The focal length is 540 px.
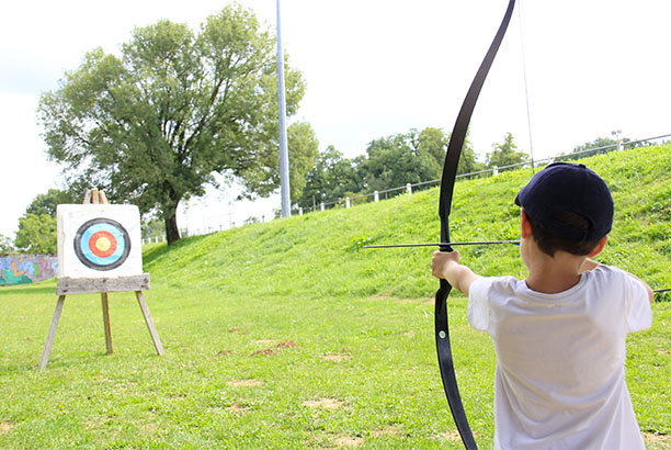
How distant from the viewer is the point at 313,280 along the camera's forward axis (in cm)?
1151

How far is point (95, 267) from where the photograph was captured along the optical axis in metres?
6.32

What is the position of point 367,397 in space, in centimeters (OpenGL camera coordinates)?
(23, -121, -377)

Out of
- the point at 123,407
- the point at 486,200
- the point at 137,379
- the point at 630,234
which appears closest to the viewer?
the point at 123,407

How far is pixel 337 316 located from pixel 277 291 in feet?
13.0

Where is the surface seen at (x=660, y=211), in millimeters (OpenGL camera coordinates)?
(4706, 198, -7801)

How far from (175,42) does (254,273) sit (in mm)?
14712

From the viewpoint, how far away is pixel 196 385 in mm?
4383

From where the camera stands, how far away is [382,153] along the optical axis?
51.3 metres

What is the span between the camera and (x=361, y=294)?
9672 mm

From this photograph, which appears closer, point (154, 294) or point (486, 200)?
point (486, 200)

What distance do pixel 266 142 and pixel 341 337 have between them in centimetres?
2001

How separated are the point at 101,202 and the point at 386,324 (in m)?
3.97

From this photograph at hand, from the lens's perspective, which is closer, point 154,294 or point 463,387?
point 463,387

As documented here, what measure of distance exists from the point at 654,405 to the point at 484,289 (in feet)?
8.39

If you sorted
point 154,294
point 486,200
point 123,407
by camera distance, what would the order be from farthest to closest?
point 154,294 → point 486,200 → point 123,407

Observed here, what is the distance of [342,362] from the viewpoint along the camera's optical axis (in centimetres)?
500

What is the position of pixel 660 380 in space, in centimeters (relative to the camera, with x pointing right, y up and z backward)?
(225, -108, -373)

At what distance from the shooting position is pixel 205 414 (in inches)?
141

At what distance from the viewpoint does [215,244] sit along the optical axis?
2141cm

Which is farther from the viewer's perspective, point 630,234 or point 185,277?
point 185,277

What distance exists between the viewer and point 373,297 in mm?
9281

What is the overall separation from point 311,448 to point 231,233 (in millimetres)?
19804
